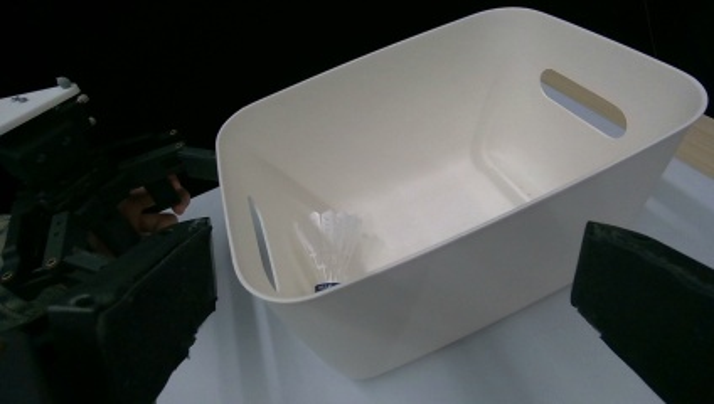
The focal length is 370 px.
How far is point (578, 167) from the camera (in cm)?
28.9
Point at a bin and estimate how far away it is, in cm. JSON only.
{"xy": [489, 135], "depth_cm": 36.9}
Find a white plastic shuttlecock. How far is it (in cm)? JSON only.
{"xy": [329, 236], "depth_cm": 34.5}
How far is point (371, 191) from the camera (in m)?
0.372
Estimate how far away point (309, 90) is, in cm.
28.6
